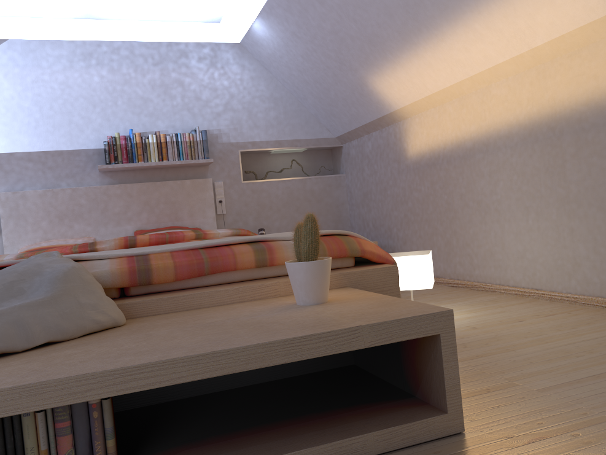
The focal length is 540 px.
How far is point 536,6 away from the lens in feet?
8.33

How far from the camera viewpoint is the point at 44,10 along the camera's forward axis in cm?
427

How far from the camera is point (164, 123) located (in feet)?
15.4

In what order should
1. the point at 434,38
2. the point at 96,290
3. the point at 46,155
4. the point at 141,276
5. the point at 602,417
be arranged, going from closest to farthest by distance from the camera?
the point at 602,417 → the point at 96,290 → the point at 141,276 → the point at 434,38 → the point at 46,155

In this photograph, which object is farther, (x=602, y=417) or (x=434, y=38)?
(x=434, y=38)

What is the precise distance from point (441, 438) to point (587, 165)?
182 centimetres

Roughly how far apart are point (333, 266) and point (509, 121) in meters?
1.62

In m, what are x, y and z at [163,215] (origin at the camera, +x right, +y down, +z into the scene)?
(-1.17, -0.10, 4.59)

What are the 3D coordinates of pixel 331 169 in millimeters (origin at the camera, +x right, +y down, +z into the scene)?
(293, -586, 5527)

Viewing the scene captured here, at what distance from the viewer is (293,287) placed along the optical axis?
1638 mm

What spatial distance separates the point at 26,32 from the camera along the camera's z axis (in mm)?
4359

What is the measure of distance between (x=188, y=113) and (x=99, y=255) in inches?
122

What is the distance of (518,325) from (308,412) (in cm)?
135

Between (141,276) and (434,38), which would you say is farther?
(434,38)

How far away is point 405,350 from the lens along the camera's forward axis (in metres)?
1.49

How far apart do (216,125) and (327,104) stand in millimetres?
1003

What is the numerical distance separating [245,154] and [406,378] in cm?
398

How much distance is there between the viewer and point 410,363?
1.48 metres

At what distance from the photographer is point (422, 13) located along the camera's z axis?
3.07 metres

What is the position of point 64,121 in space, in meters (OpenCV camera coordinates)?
(-1.94, -0.86, 4.44)

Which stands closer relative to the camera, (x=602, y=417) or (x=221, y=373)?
(x=221, y=373)

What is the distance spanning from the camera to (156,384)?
3.61 feet

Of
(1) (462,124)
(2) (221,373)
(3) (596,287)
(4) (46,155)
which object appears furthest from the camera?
(4) (46,155)
